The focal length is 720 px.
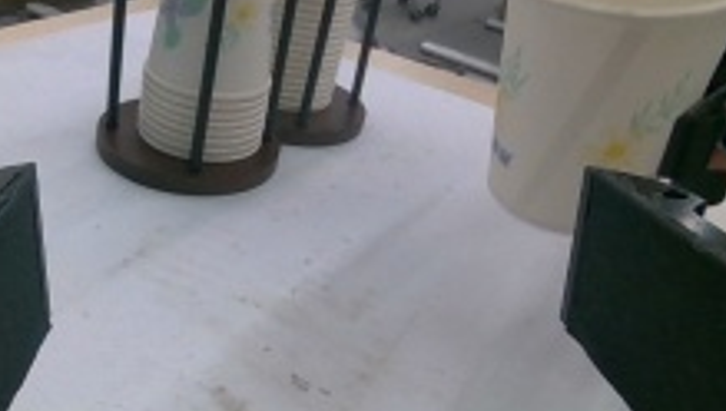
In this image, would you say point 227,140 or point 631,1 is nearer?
point 631,1

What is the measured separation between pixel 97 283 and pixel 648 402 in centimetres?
24.8

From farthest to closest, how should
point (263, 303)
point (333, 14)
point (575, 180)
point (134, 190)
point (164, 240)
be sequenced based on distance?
point (333, 14) > point (134, 190) > point (164, 240) > point (263, 303) > point (575, 180)

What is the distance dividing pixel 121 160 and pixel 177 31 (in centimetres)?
7.5

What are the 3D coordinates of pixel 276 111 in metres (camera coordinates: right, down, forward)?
(-0.052, -0.055, 0.421)

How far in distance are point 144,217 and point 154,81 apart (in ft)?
0.252

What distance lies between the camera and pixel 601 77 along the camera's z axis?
8.65 inches

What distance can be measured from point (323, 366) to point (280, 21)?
0.204m

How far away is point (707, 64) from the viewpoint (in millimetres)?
223

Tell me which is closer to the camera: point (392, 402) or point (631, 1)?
point (631, 1)

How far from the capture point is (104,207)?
0.346 m

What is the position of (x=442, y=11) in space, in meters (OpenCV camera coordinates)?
(0.356, -0.912, 3.487)

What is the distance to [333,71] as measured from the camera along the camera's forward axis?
0.473 meters

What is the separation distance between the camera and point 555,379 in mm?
316

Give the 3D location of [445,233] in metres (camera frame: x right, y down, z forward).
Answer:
(0.043, 0.015, 0.403)

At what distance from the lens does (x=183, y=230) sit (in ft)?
1.128

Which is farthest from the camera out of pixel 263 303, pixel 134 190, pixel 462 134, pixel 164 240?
pixel 462 134

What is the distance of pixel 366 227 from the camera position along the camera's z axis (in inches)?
15.36

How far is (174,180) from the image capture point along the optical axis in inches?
14.51

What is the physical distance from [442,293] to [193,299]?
119mm

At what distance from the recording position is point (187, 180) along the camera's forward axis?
0.369 metres

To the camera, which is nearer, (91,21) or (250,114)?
(250,114)

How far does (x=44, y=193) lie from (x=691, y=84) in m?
0.281
